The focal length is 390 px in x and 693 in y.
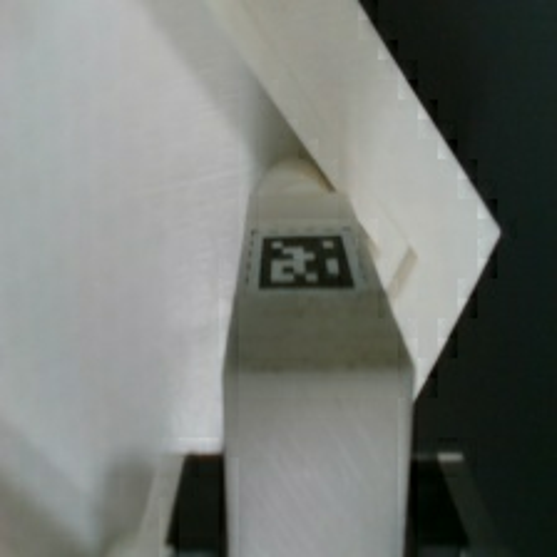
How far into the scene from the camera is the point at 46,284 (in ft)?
0.486

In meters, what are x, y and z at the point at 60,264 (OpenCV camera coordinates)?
(-0.083, -0.002, 0.147)

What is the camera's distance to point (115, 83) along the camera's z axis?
5.32 inches

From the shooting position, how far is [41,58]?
13.2 cm

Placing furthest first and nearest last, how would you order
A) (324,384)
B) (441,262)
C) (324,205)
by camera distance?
(441,262), (324,205), (324,384)

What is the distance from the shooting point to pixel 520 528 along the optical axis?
18.9cm

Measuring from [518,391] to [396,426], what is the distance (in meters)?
0.141

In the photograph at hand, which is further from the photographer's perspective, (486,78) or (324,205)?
(486,78)

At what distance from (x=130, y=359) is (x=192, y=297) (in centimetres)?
2.9

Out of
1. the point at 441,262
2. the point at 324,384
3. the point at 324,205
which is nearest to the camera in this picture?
the point at 324,384

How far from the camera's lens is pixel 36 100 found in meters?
0.134

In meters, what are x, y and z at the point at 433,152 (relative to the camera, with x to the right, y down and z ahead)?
(0.046, -0.021, 0.120)

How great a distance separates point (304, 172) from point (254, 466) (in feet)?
0.260

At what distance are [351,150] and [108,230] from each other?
0.090 metres

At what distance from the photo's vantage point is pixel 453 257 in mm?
127

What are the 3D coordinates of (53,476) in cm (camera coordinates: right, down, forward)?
(-9.6, 4.7, 16.4)

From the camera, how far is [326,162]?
118 millimetres

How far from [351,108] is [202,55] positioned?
5.4cm

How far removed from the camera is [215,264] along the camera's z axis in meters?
0.151

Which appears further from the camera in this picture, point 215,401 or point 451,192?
point 215,401

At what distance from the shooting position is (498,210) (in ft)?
0.508

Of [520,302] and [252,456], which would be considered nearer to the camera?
[252,456]

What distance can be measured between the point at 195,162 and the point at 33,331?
0.074 m
